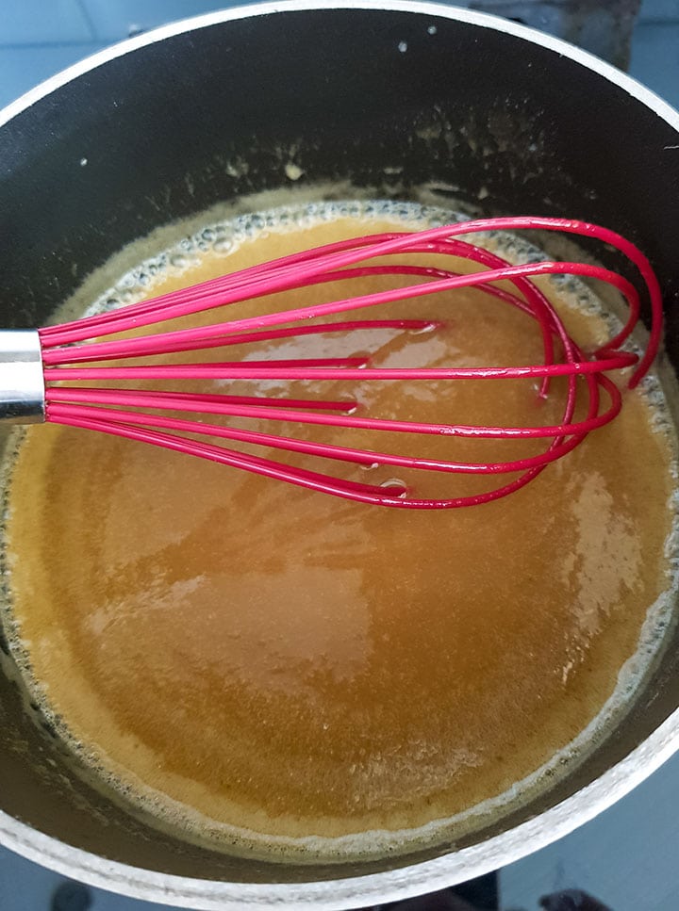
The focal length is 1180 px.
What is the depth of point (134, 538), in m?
0.322
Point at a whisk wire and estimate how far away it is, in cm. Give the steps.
Location: (346, 368)
Edge pixels: (49, 382), (657, 335)
Apparent size = √((657 − 49)² + (382 − 335)²) = 610 px
True size ≈ 15.0 cm
Depth = focal length × true size / apparent size = 1180 × 15.0 / 610 = 29.0 cm
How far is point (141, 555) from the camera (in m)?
0.320
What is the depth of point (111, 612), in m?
0.316
